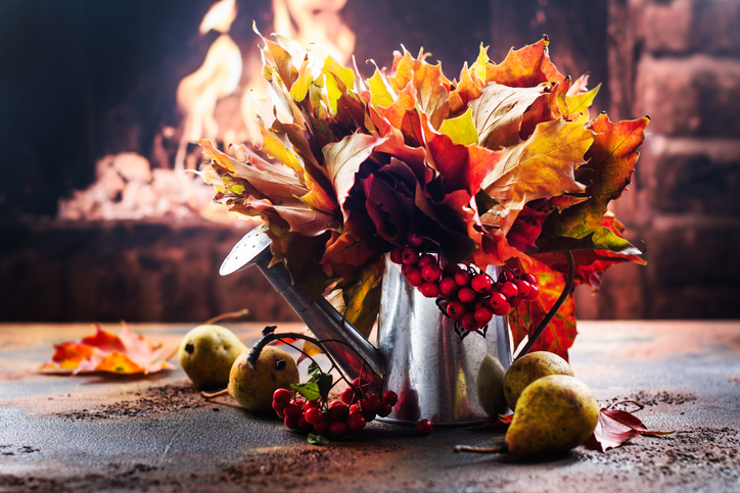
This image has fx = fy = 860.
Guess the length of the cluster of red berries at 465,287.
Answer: around 9 centimeters
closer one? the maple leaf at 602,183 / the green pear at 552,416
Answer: the green pear
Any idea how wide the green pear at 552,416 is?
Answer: around 5 centimeters
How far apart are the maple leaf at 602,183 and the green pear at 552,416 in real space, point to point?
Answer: around 16 centimeters
